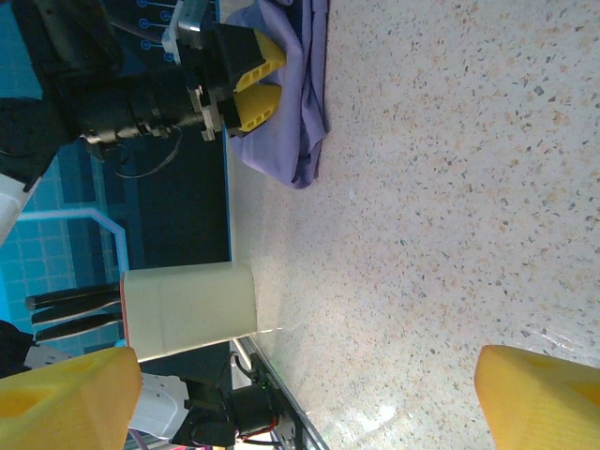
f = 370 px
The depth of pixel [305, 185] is 38.1 cm.
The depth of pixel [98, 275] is 72.2 cm.
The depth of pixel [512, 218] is 17.7 cm.
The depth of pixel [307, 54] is 33.5 cm.
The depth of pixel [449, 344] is 22.3 cm.
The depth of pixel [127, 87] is 33.1 cm.
